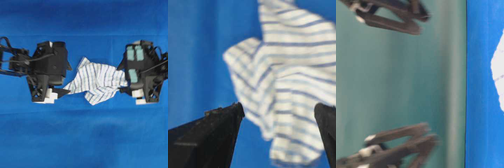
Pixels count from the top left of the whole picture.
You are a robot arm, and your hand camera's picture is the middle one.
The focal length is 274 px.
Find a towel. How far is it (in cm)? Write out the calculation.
Position in the image: (299, 73)
Opposite edges: (259, 127), (321, 16)
Span in the image = √((321 − 259)² + (127 − 16)²) = 127 px
Real span ≈ 15.6 cm
Depth = focal length × real span / span in the image = 274 × 15.6 / 127 = 33.7 cm
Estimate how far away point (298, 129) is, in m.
0.333
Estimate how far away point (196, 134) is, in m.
0.090
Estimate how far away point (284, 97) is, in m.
0.330
